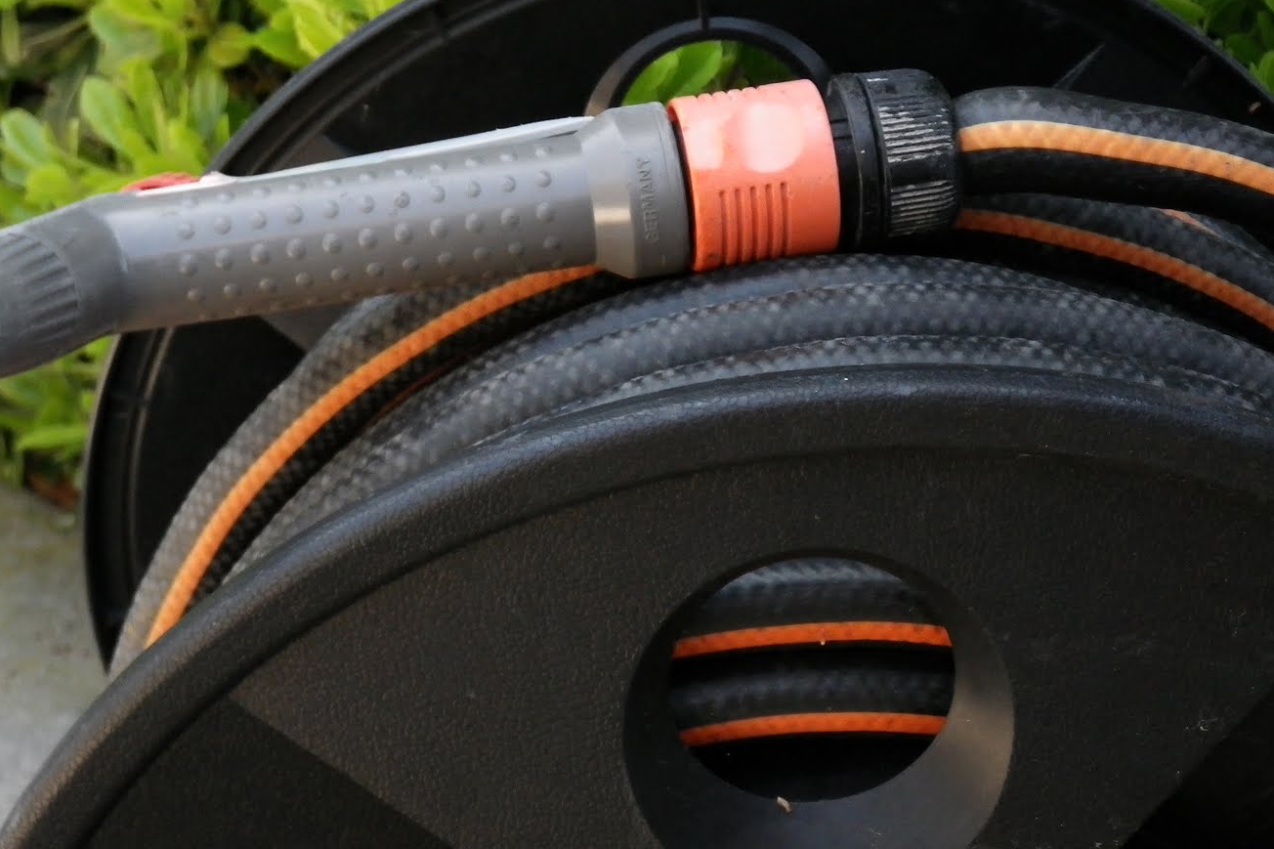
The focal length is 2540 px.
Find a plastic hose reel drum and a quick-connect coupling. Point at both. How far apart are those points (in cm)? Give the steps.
Plastic hose reel drum: pixel (612, 36), depth ≈ 66.7 cm
Quick-connect coupling: pixel (894, 155), depth ≈ 54.8 cm
Gap across the image ≈ 7.0 cm
Depth gap = 66.7 - 54.8 = 11.9 cm
Distance = sqrt(gap across the image^2 + depth gap^2) = sqrt(7.0^2 + 11.9^2) = 13.8 cm
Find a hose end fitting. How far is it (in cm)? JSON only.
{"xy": [758, 174], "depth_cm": 54.6}
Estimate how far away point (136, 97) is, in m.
0.78
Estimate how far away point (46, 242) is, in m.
0.53
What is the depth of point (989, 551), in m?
0.51
